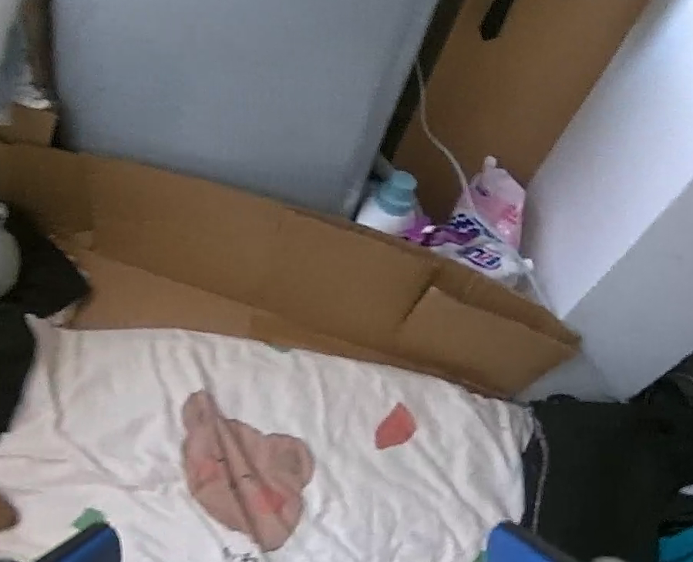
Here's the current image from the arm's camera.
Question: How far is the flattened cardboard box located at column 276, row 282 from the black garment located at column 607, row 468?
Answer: 57.8cm

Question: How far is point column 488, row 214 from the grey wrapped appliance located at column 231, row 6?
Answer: 49.7cm

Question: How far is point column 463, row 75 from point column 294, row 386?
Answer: 55.8cm

